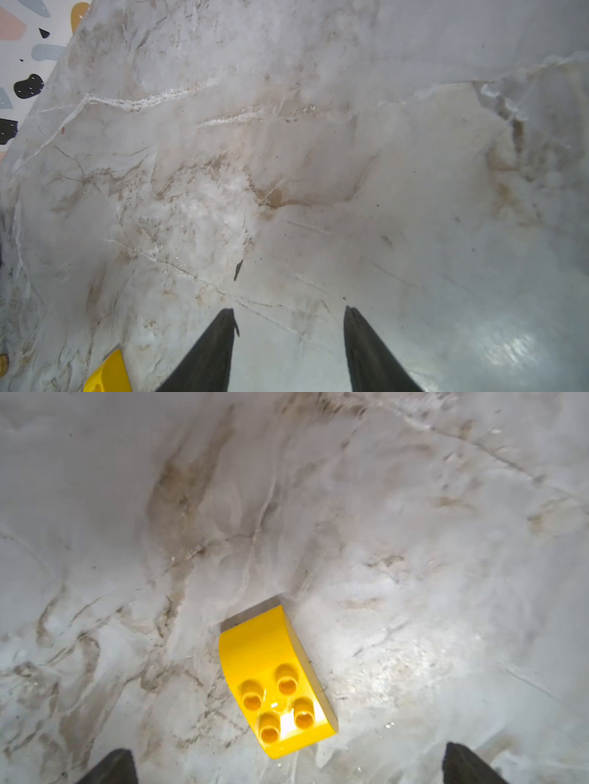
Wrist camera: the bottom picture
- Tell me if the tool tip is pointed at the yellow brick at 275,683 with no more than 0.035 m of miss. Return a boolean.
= True
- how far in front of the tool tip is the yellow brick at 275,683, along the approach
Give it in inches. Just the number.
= 1.8
